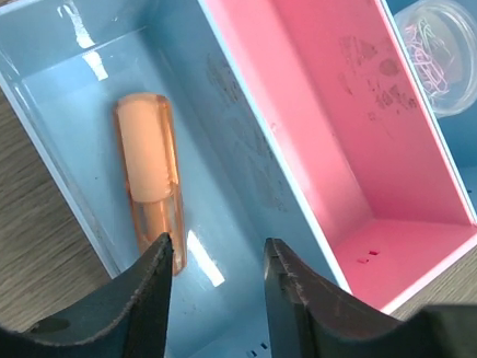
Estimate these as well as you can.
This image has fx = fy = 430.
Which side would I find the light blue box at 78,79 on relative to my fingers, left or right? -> Left, judging by the image.
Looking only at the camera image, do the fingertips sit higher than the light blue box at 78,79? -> No.
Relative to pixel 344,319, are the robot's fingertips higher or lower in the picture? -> The robot's fingertips are higher in the picture.
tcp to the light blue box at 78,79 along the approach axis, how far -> Still 0.09 meters.
